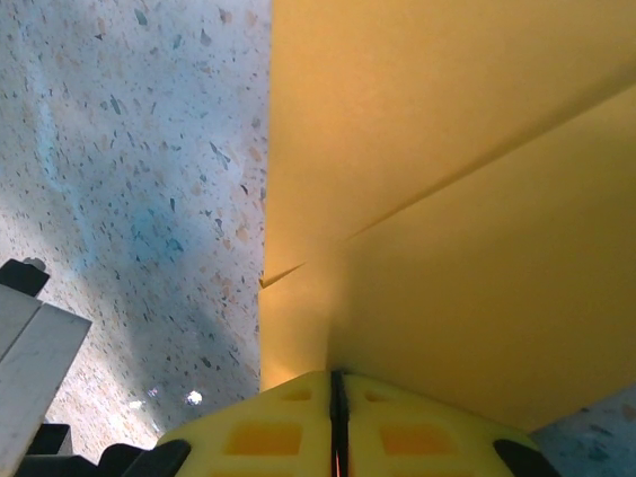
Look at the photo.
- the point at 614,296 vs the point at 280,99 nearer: the point at 614,296
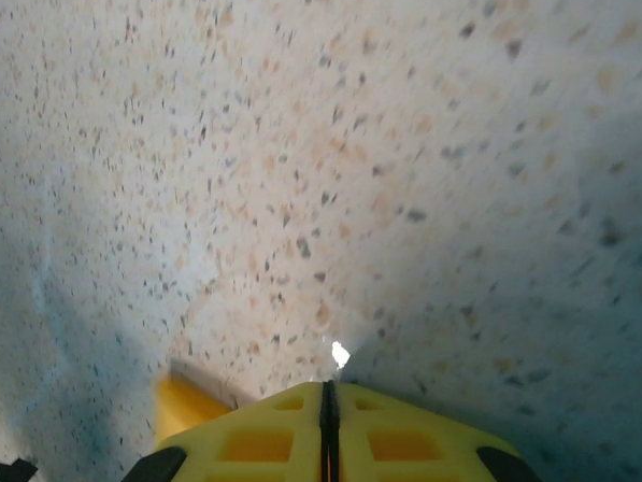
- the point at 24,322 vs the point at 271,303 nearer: the point at 271,303
